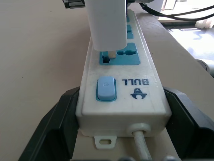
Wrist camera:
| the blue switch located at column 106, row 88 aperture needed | 0.011 m. |
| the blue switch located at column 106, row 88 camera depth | 0.085 m. |
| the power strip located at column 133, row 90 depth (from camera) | 0.088 m. |
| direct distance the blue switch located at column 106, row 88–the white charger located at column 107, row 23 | 0.039 m. |
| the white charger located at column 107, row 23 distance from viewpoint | 0.075 m. |
